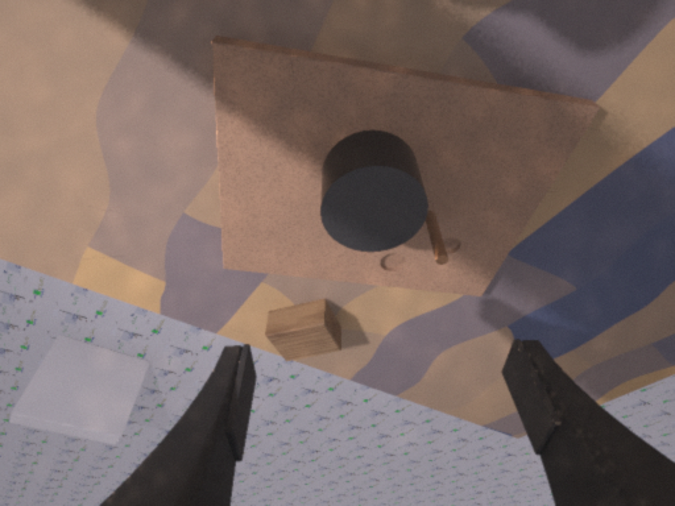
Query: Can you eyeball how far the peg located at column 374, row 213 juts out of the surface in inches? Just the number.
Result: 1.2
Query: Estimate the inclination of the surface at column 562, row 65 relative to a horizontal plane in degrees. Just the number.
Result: 0
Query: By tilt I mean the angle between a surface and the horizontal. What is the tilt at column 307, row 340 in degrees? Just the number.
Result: 0
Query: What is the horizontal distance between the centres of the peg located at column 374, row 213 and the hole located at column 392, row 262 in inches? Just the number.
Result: 2.4
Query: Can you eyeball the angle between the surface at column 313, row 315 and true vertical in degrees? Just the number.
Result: 0
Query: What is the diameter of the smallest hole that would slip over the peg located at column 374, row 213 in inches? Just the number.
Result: 1.8
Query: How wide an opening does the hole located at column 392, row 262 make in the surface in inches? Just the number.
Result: 0.6
